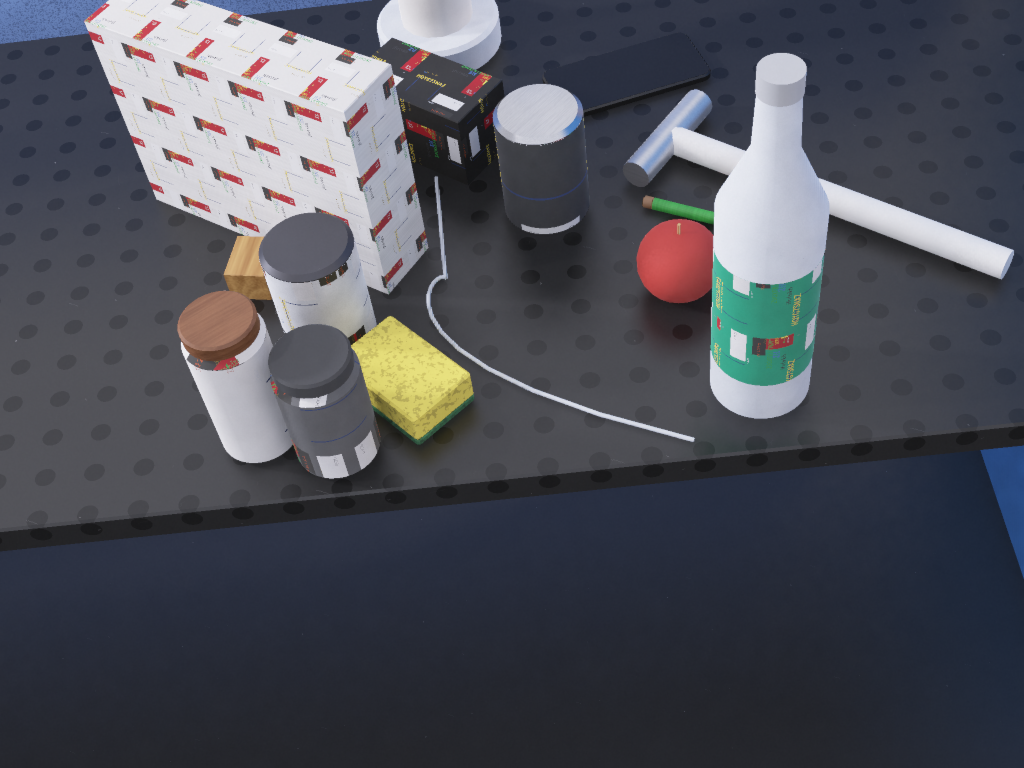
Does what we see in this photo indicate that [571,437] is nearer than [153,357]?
Yes

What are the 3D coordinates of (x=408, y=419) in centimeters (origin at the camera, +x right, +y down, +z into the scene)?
(-7.8, 2.7, 103.7)

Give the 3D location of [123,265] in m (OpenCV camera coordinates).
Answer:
(-0.342, -0.104, 1.213)

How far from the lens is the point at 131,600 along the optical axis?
1784 millimetres

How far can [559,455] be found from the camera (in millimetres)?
1040

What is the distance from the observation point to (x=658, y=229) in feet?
3.597

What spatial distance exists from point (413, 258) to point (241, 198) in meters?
0.156

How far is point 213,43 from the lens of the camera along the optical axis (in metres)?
1.072

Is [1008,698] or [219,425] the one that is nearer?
[219,425]

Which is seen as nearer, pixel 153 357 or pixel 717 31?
pixel 153 357

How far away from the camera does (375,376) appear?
3.490 ft

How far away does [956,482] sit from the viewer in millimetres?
1776

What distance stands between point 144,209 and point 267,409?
33.6 centimetres

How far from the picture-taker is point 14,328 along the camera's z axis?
1178mm

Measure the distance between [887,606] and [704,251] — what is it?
2.512 feet

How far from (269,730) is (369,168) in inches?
33.32

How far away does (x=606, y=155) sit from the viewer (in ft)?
4.075
